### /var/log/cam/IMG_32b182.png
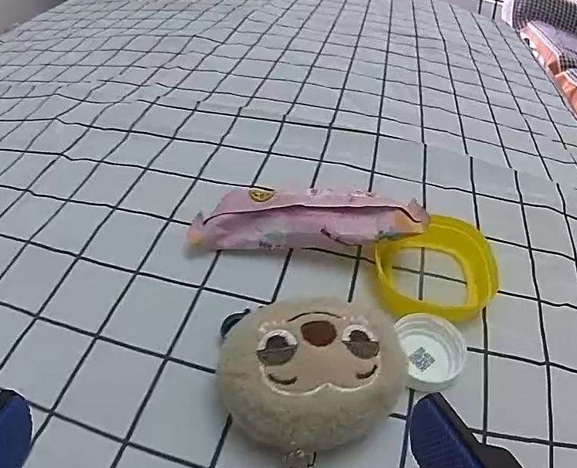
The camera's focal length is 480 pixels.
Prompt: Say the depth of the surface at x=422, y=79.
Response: 48.8 cm

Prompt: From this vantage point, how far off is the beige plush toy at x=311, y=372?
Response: 16.8 cm

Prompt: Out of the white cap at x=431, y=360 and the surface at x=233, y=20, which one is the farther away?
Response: the surface at x=233, y=20

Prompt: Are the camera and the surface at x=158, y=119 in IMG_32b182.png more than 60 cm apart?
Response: no

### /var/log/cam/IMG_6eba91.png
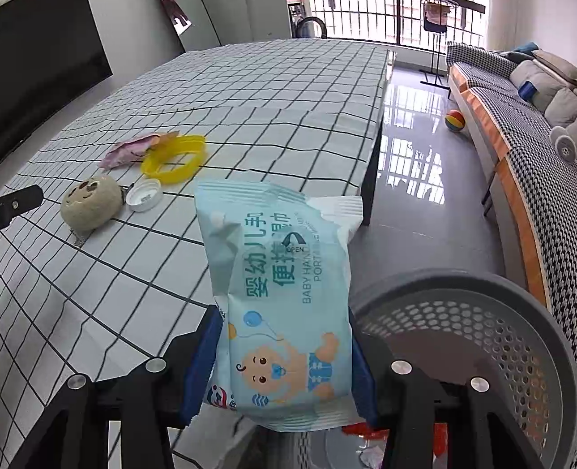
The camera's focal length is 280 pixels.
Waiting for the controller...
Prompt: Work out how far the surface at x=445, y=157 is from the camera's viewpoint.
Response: 150.0 cm

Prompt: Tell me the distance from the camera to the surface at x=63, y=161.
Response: 38.9 cm

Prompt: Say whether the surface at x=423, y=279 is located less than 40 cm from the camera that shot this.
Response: yes

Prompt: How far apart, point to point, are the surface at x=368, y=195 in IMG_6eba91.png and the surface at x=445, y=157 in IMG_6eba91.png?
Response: 87.9 cm

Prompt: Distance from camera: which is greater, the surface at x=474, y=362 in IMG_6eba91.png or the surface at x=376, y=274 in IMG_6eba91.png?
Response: the surface at x=376, y=274 in IMG_6eba91.png

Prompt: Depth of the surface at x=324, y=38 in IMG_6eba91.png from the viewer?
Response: 275.9 cm

